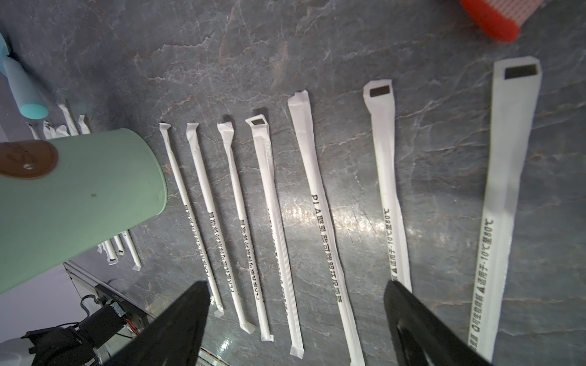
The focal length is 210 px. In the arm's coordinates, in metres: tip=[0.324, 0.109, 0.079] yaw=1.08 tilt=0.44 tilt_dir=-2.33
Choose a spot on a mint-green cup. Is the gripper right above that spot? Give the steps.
Mint-green cup: pixel (102, 191)
Going straight down, the gripper lands at: (332, 222)
Gap right in the picture ≈ -0.202 m
Gap up in the picture ≈ 0.004 m
Picture right, in the arm's axes = (cos(yaw), sin(yaw)) = (cos(1.08), sin(1.08)) = (0.471, 0.882)
Picture up, in the arm's axes = (-sin(yaw), cos(yaw)) = (-0.882, 0.471)
Move = gap right × picture right + gap up × picture up = -0.202 × (0.471, 0.882) + 0.004 × (-0.882, 0.471) = (-0.099, -0.176) m
New position = tip + move = (0.324, 0.109) + (-0.099, -0.176) = (0.225, -0.067) m
Length of the move = √((-0.099)² + (-0.176)²) = 0.202 m
Lined up (within 0.02 m)? 0.202 ≥ 0.02, so no
